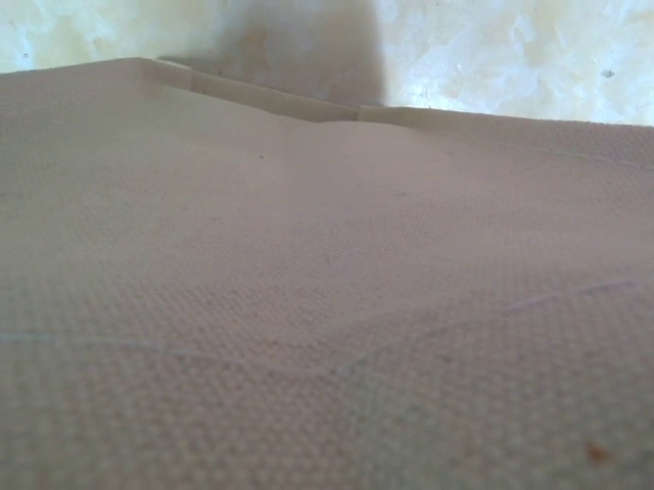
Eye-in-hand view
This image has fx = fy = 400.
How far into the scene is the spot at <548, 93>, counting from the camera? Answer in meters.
The spot at <548, 93> sits about 0.228 meters away.
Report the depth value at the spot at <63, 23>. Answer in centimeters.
Maybe 21.5 centimeters.
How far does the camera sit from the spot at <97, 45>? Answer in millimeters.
About 219 millimeters.
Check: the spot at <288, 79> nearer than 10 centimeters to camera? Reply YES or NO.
NO.
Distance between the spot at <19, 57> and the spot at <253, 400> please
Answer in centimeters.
Around 27.4 centimeters.
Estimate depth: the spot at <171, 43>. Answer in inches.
8.6 inches.
